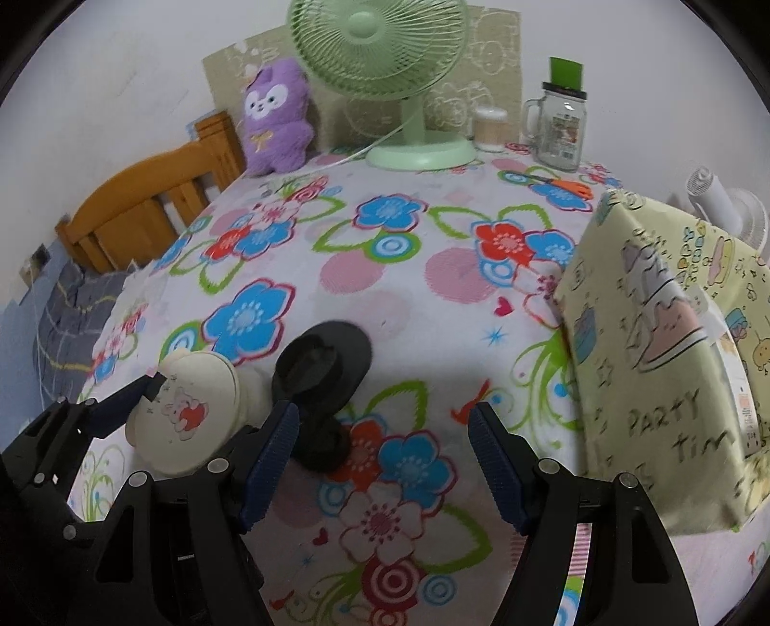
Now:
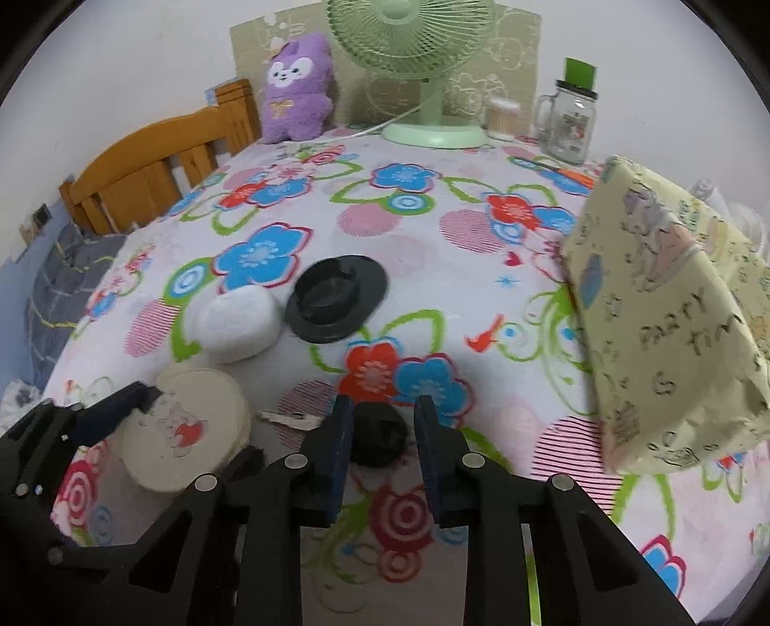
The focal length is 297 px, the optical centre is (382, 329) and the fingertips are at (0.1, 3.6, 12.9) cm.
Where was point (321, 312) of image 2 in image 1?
[305, 392]
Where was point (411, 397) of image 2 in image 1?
[394, 475]
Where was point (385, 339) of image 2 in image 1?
[369, 416]
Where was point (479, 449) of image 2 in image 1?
[461, 524]
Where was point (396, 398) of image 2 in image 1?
[381, 477]
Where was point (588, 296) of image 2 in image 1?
[581, 351]
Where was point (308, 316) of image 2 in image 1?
[292, 397]
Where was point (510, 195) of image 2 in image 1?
[501, 222]
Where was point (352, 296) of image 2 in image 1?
[334, 372]
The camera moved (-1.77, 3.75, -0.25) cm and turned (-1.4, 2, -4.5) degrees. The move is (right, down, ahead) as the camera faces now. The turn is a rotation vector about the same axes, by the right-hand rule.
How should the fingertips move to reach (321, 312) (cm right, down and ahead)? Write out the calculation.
Same point in image 1: (305, 392)
Lens distortion: small
Without the rotation = (305, 392) rotated by (1.4, -2, 4.5) degrees = (290, 378)
Parallax in y = 378 - 312 = 66 px
Pixels from centre = 378 - 329 = 49 px
Depth = (focal length * move down - pixels from centre * move ahead) / parallax = (297 * 3.75 - 49 * (-0.25)) / 66 = (1113.75 - (-12.25)) / 66 = 1126 / 66 = 17.1 cm
Right of the camera = (x - centre x) * depth / focal length = (321 - 382) * 17.1 / 297 = -3.5 cm
Down from the camera = (y - centre y) * depth / focal length = (312 - 329) * 17.1 / 297 = -1.0 cm
Offset = (right, down, depth) - fingertips = (-3.5, -1.0, 17.1) - (0.1, 3.6, 12.9) = (-3.6, -4.6, 4.2) cm
Between the fingers? no
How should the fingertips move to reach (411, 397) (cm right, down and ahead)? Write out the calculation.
Same point in image 1: (394, 475)
Lens distortion: too large to triangulate
Depth ≈ 14.0 cm
Right of the camera = (x - centre x) * depth / focal length = (411 - 382) * 14.0 / 297 = 1.4 cm
Down from the camera = (y - centre y) * depth / focal length = (397 - 329) * 14.0 / 297 = 3.2 cm
Offset = (right, down, depth) - fingertips = (1.4, 3.2, 14.0) - (0.1, 3.6, 12.9) = (1.3, -0.4, 1.1) cm
Between the fingers? maybe
